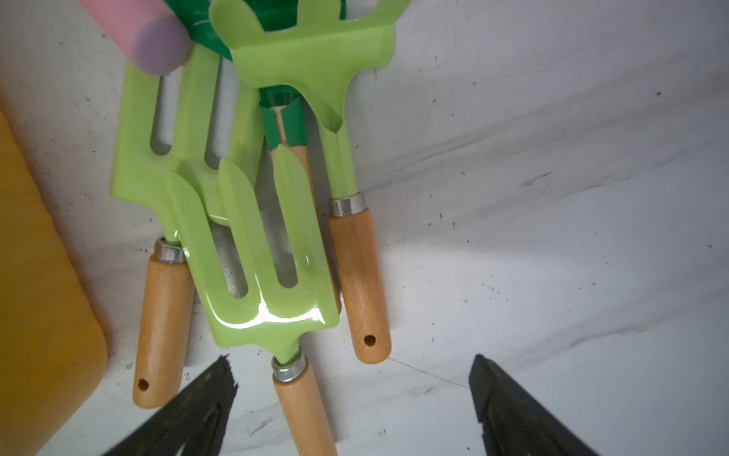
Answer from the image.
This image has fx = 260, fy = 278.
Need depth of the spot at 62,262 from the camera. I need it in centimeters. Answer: 13.6
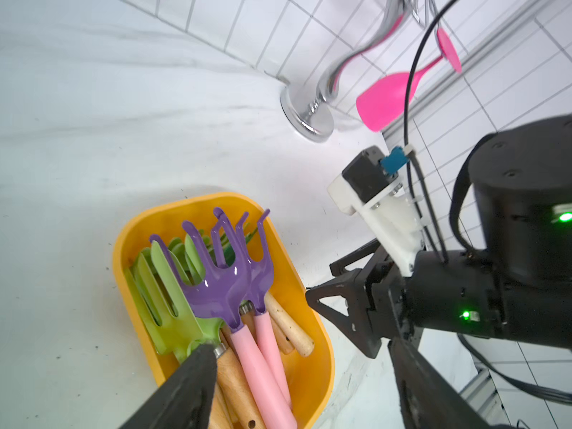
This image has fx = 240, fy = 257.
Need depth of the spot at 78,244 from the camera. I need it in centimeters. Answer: 24.4
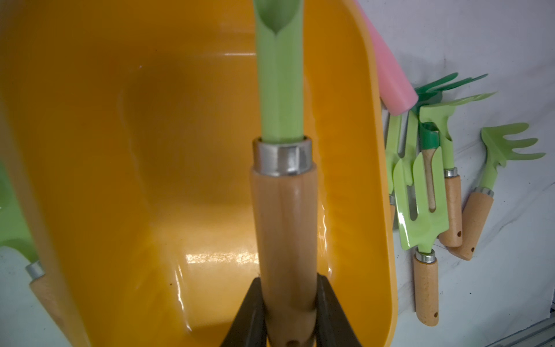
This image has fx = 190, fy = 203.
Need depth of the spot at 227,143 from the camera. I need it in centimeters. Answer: 14.7
